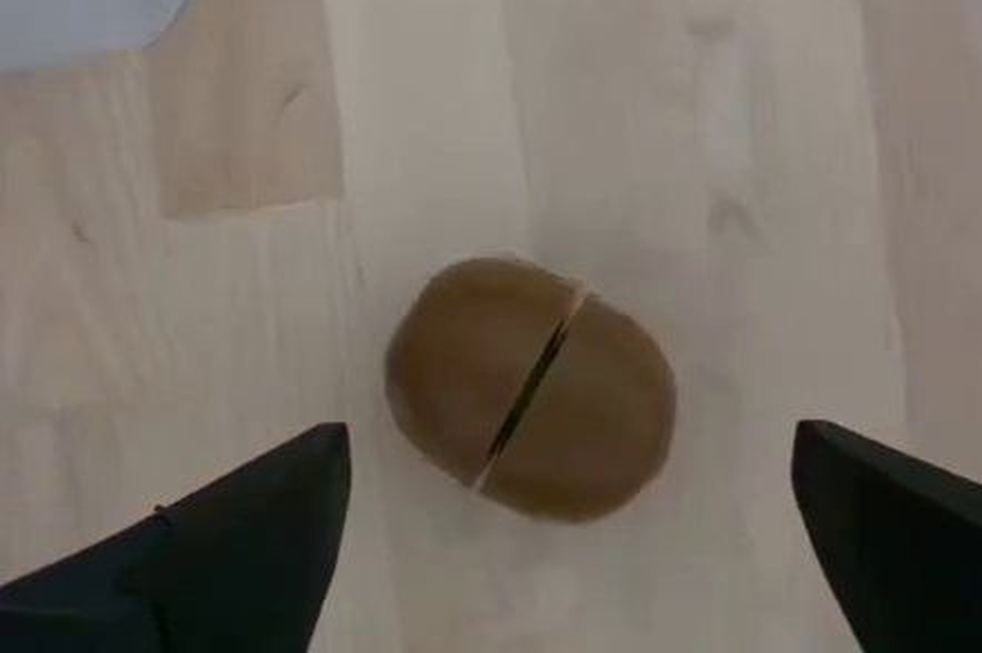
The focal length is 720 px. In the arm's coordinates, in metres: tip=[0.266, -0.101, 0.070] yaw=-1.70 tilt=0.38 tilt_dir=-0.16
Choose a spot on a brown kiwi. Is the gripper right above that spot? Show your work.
Brown kiwi: at (529, 378)
Going straight down, the gripper lands at: (550, 419)
Gap right in the picture: about -0.005 m
Gap up in the picture: about 0.008 m
Picture right, in the arm's axes = (cos(yaw), sin(yaw)) = (cos(-1.70), sin(-1.70)) = (-0.129, -0.992)
Picture up, in the arm's axes = (-sin(yaw), cos(yaw)) = (0.992, -0.129)
Move = gap right * picture right + gap up * picture up = -0.005 * (-0.129, -0.992) + 0.008 * (0.992, -0.129) = (0.009, 0.004) m
New position = tip + move = (0.266, -0.101) + (0.009, 0.004) = (0.275, -0.097) m
Distance to move = sqrt(0.009^2 + 0.004^2) = 0.010 m
Lined up (within 0.02 m)? 0.010 < 0.02, so yes
